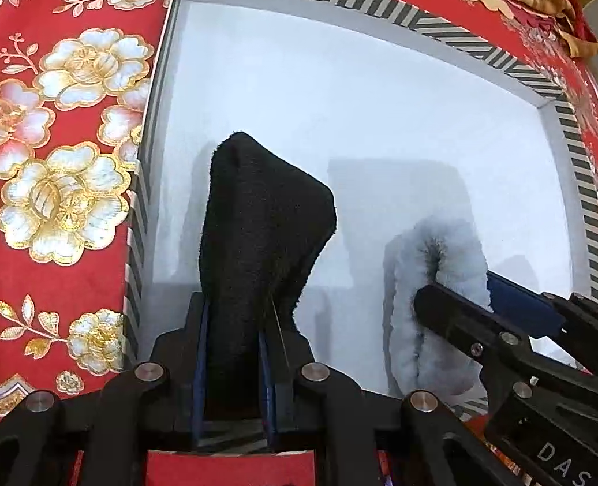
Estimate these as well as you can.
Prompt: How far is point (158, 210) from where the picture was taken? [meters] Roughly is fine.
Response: 0.14 m

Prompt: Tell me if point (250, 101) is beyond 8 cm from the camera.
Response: yes

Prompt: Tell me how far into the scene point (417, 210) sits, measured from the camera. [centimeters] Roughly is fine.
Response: 19 cm

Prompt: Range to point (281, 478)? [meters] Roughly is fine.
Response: 0.14 m

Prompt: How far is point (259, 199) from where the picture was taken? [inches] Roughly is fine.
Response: 5 in

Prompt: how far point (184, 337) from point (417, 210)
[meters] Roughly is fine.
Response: 0.14 m

